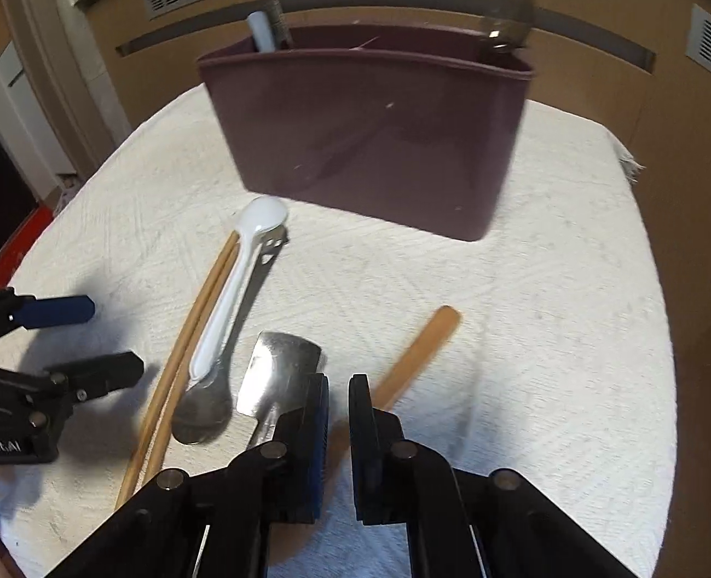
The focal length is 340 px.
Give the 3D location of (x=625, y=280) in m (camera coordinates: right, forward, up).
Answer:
(0.174, 0.165, 0.007)

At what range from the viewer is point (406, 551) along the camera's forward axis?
3.95 inches

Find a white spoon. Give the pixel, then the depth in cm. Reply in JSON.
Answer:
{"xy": [242, 264], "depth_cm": 18.8}

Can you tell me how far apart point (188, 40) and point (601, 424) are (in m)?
0.669

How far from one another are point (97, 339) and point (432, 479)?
0.206 meters

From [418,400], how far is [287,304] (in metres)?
0.082

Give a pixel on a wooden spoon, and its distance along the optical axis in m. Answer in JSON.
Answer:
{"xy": [417, 352], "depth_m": 0.149}

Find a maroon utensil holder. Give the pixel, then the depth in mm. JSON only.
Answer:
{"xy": [368, 126], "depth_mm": 152}

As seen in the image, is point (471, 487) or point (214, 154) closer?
point (471, 487)

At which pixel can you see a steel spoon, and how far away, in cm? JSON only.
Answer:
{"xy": [203, 411], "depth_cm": 13.6}

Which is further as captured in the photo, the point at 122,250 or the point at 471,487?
the point at 122,250

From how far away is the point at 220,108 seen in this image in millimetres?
173

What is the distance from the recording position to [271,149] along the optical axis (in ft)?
0.621

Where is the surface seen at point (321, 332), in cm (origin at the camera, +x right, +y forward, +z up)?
(-1.7, 16.2, -2.1)

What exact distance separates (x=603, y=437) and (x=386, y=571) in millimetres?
114

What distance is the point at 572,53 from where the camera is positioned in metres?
0.252

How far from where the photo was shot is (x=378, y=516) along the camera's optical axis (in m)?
0.067

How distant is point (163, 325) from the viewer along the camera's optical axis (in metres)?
0.169

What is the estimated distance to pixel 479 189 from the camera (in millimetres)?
158

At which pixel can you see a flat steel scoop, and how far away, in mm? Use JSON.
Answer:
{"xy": [281, 368], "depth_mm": 149}

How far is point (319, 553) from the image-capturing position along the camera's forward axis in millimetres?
102

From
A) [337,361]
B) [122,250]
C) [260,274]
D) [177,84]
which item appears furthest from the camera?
[177,84]
